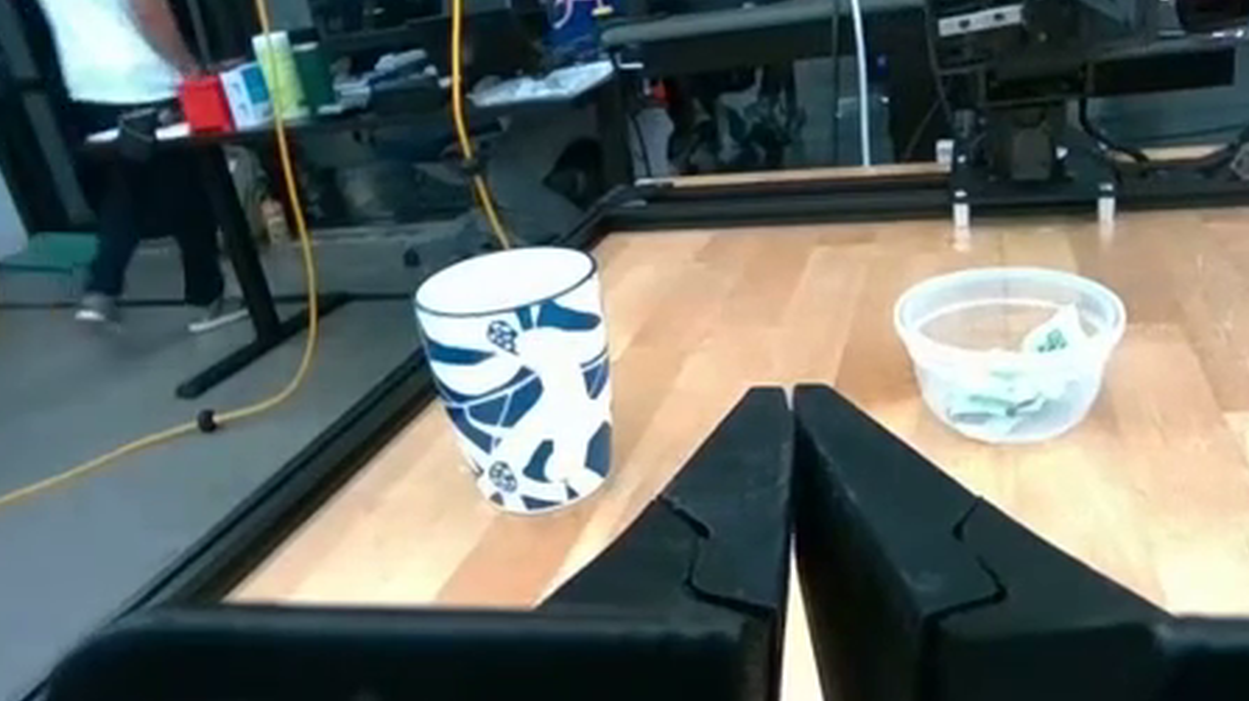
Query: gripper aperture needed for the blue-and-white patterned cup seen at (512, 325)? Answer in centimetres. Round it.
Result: The blue-and-white patterned cup seen at (512, 325) is roughly 7 cm across.
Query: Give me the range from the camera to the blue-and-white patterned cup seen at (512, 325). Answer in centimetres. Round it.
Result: The camera is separated from the blue-and-white patterned cup seen at (512, 325) by 38 cm.
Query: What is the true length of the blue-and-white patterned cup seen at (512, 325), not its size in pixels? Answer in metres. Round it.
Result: From one end to the other, the blue-and-white patterned cup seen at (512, 325) is roughly 0.13 m.
